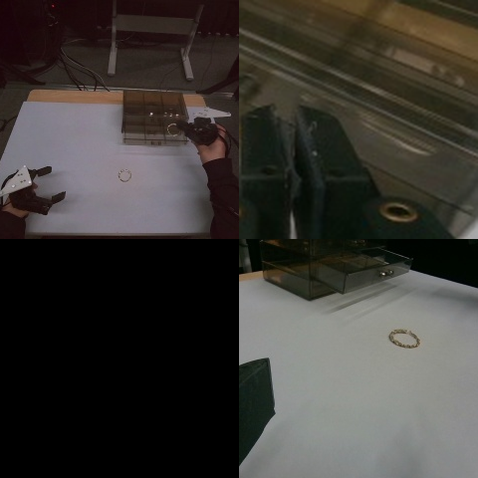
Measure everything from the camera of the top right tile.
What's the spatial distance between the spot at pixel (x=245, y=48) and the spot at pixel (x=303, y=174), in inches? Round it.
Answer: 4 in.
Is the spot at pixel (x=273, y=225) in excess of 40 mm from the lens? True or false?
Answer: True.
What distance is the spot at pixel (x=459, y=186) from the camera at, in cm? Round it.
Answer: 18 cm.
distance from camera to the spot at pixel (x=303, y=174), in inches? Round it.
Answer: 3 in.
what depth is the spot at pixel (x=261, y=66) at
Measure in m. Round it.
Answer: 0.18 m.
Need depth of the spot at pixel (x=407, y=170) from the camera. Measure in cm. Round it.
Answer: 19 cm.
